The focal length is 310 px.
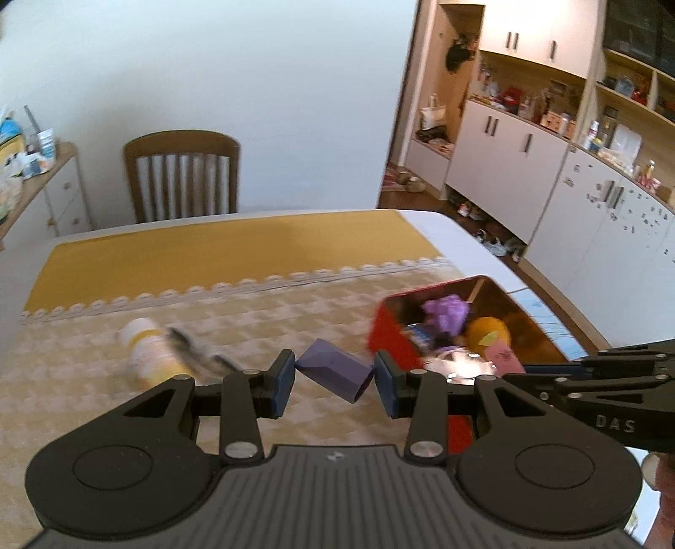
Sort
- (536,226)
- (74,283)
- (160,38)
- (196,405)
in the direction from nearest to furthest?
(196,405) < (74,283) < (160,38) < (536,226)

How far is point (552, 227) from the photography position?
1674 mm

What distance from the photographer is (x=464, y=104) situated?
214.6cm

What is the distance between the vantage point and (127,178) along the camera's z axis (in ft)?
2.99

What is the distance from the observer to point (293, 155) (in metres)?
1.15

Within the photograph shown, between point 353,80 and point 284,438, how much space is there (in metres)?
1.21

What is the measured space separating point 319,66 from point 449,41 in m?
2.28

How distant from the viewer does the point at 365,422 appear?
0.898ft

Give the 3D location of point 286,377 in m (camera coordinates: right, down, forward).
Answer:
(-0.019, 0.037, 0.118)

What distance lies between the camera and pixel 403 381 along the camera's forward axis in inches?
4.13

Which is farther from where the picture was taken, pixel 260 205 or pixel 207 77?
pixel 260 205

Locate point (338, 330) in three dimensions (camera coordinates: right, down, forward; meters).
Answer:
(0.005, 0.057, 0.359)

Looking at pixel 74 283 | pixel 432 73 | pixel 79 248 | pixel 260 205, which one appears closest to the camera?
pixel 74 283

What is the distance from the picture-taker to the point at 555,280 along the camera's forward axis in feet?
5.59

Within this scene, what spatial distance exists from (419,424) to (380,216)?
546 mm

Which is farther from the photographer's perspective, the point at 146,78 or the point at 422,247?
the point at 146,78

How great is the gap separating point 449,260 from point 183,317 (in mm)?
420

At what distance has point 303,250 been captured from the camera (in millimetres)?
471

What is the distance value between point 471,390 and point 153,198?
47.30 inches

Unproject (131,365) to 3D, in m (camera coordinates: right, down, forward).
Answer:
(-0.213, 0.088, 0.273)

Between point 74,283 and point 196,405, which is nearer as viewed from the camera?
point 196,405

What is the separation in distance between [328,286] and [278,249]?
0.339ft

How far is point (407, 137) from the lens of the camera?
282.9 cm
